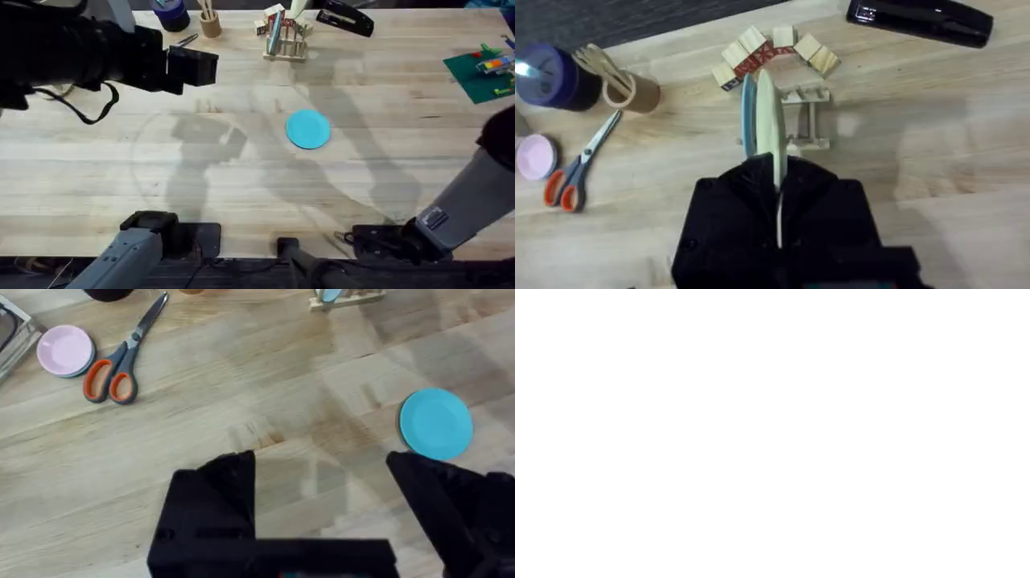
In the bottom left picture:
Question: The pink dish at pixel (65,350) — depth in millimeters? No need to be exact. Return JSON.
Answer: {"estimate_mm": 446}

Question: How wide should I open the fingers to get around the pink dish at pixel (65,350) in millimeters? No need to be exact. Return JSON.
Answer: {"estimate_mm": 85}

